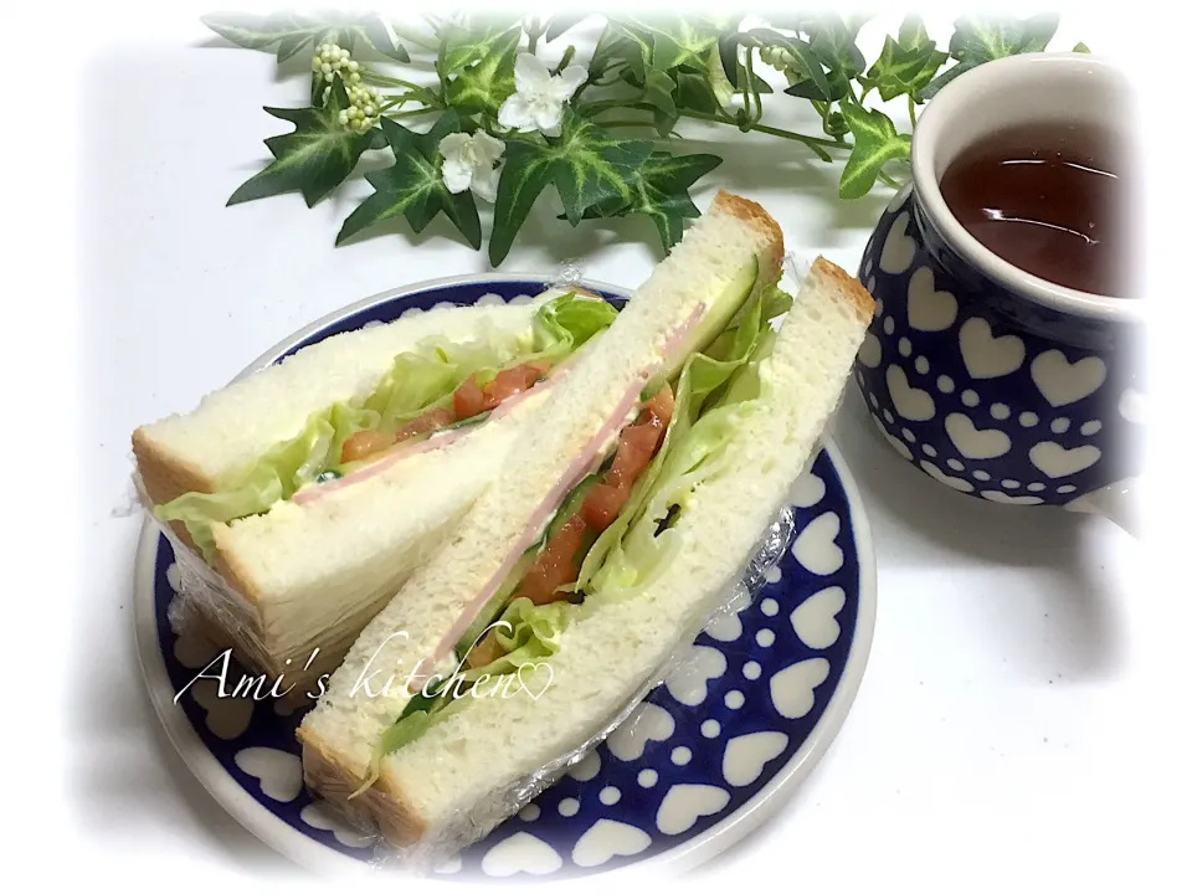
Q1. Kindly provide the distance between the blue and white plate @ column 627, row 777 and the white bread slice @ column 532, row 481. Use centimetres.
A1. approximately 6.7 centimetres

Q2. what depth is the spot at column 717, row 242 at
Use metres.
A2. approximately 0.320 metres

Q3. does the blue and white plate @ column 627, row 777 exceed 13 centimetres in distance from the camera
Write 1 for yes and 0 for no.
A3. 1

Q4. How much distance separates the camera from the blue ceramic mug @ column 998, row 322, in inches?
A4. approximately 12.1 inches

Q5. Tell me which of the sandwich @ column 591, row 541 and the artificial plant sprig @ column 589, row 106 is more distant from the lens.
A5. the artificial plant sprig

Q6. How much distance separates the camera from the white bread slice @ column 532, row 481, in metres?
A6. approximately 0.302 metres

